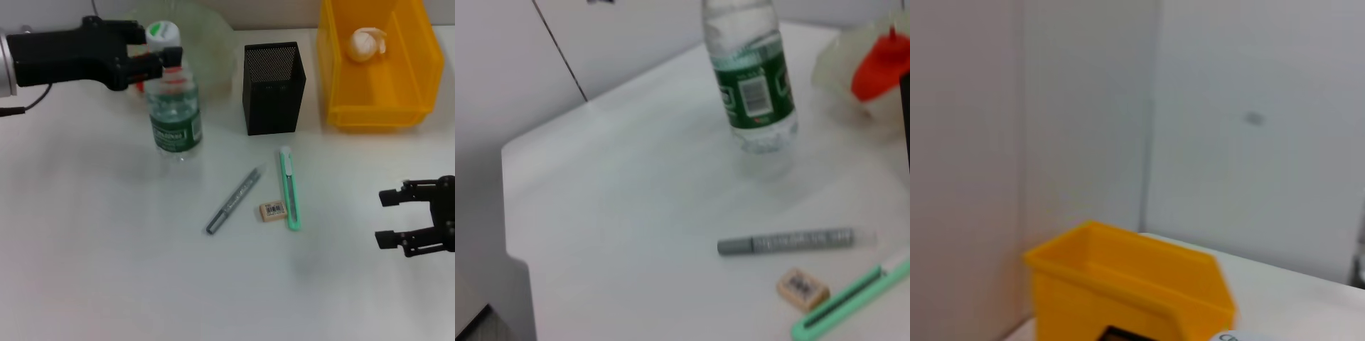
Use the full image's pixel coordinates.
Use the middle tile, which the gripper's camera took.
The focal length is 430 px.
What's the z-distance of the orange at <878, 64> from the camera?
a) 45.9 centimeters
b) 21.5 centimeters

a

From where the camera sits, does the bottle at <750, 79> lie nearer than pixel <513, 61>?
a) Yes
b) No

a

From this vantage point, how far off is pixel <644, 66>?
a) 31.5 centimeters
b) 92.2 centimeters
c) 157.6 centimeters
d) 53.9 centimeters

b

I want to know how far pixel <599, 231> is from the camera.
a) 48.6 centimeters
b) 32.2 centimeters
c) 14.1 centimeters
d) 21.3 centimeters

a

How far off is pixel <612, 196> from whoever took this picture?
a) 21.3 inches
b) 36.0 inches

a

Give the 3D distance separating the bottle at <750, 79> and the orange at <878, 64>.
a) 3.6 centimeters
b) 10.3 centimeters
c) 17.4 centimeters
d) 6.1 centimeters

c

